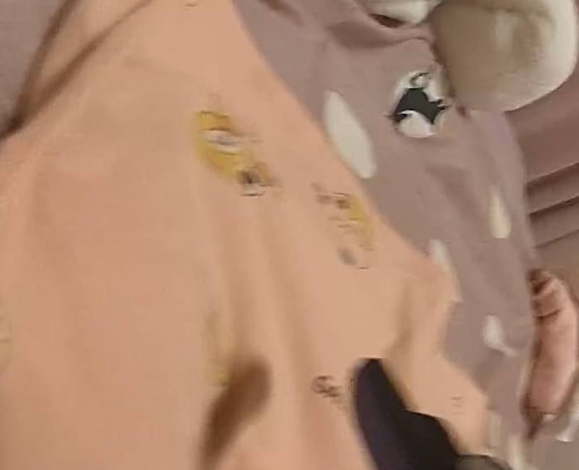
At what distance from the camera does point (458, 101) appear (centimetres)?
about 53.0 cm
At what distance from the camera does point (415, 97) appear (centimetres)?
about 46.2 cm
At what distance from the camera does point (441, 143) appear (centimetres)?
about 49.2 cm
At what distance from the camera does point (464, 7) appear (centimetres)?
about 46.8 cm
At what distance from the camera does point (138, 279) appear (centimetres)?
about 11.9 cm
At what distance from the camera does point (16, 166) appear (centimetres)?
about 9.7 cm
